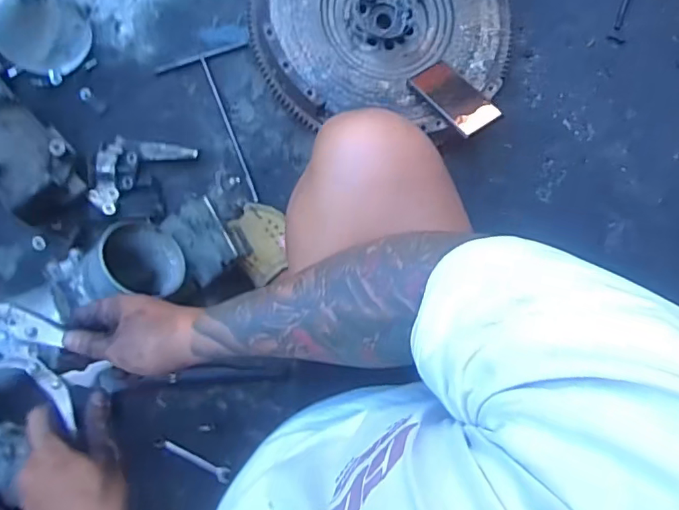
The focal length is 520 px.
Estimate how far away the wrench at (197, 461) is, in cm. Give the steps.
Opposite edges: (154, 440), (230, 478)
Actual span across the line of sight ≈ 13.0 cm
Span in the image = sqrt((230 - 154)^2 + (478 - 440)^2) = 85 px
Distance from the camera = focal length * actual span / span in the image = 520 * 13.0 / 85 = 79.5 cm
